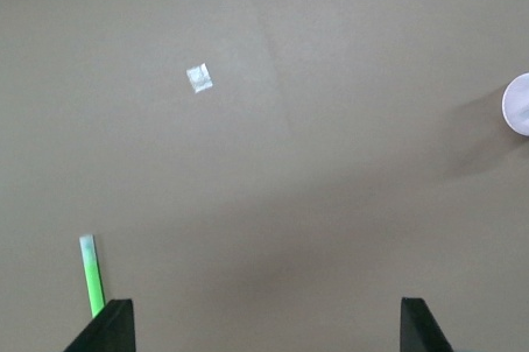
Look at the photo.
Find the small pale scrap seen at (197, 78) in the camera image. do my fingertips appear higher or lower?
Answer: Lower
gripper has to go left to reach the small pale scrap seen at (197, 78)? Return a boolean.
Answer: True
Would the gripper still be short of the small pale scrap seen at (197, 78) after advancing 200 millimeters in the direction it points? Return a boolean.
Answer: True
